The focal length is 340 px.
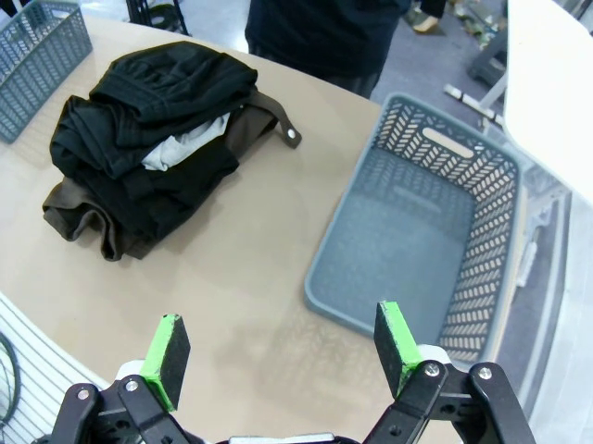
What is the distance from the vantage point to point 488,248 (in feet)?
1.347

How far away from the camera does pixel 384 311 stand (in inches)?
4.94

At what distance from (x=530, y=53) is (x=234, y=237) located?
0.988m

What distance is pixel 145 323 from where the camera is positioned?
413mm

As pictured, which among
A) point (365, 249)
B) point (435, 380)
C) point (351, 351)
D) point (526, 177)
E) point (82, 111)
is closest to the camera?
point (435, 380)

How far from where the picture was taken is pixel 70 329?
396 millimetres

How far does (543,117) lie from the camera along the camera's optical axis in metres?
0.635

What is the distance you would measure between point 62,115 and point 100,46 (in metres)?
0.344

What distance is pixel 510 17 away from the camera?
0.799 meters

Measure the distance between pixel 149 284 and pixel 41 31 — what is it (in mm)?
713

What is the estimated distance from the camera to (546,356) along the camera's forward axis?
1250 mm

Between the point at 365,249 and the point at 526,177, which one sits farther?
the point at 526,177

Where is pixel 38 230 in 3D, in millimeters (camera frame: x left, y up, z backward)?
(421, -3, -436)

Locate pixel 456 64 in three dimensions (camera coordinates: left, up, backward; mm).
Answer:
(-1061, 1093, -1877)

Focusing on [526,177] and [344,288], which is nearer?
[344,288]

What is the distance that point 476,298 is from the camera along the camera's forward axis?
1.267 ft

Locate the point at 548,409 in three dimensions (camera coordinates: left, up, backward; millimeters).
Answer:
(-1138, -816, -1043)

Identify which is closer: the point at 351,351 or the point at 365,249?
the point at 351,351

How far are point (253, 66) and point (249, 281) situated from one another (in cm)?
39.1

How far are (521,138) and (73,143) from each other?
79.8 cm

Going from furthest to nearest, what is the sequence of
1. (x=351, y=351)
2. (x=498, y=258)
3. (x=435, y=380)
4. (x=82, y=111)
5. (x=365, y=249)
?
1. (x=365, y=249)
2. (x=351, y=351)
3. (x=498, y=258)
4. (x=82, y=111)
5. (x=435, y=380)

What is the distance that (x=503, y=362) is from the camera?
4.228ft

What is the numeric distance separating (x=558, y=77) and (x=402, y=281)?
34.16 inches
